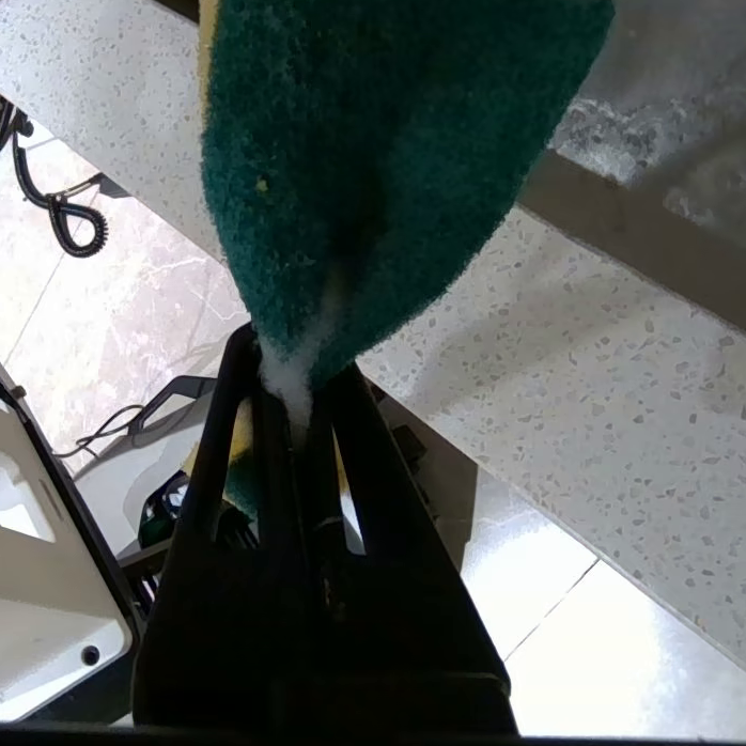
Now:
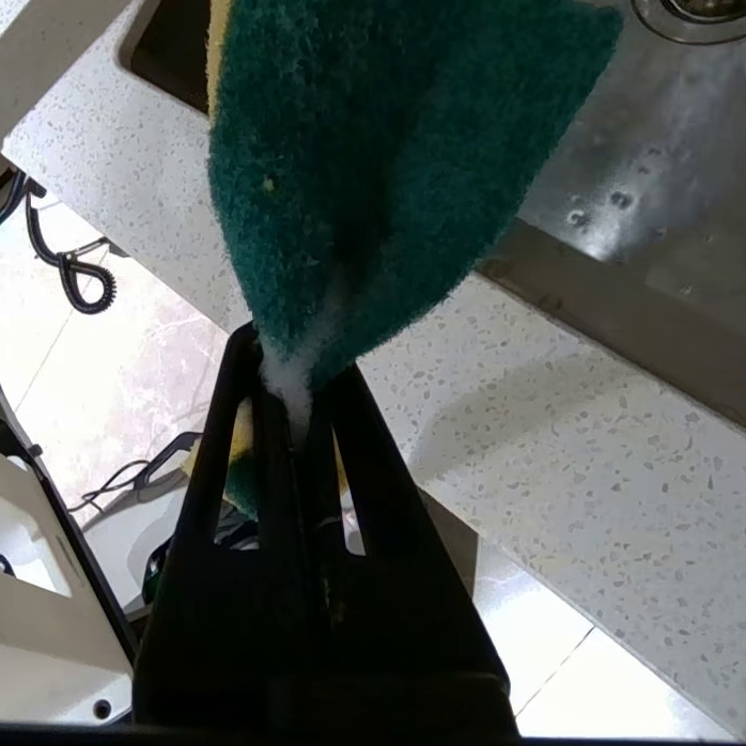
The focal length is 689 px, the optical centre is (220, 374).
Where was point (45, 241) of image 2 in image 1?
[33, 181]
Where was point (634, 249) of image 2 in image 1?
[651, 169]
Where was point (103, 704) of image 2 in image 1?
[91, 651]
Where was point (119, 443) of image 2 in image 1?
[113, 388]
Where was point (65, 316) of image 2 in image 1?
[56, 260]
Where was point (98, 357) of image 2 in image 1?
[91, 301]
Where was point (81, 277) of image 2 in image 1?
[72, 219]
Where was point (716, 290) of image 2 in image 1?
[743, 211]
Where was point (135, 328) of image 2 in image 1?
[127, 271]
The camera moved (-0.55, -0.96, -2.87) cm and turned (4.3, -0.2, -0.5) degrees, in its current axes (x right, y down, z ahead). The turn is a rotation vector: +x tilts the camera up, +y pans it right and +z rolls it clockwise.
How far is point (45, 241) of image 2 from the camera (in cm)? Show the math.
In image 1: (33, 181)
Lens distortion: small
With the camera's turn undone = (33, 181) rotated by (-4.3, 0.2, 0.5) degrees = (40, 234)
Disparity in y = 234 − 241 = -7 px, too small to triangulate
Depth by eye ≈ 183.7 cm
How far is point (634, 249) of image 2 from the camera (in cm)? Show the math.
In image 1: (651, 169)
Lens distortion: small
With the camera's turn undone = (651, 169) rotated by (-4.3, 0.2, 0.5) degrees = (648, 227)
Disparity in y = 227 − 249 = -22 px
Pixels from centre = 227 − 374 = -147 px
Depth = (focal length × move down − pixels from centre × move ahead) ÷ disparity = (689 × (-0.96) − (-147) × (-2.87)) ÷ (-22) = (-661.44 − 421.89) ÷ (-22) = -1083.33 ÷ (-22) = 49.2 cm
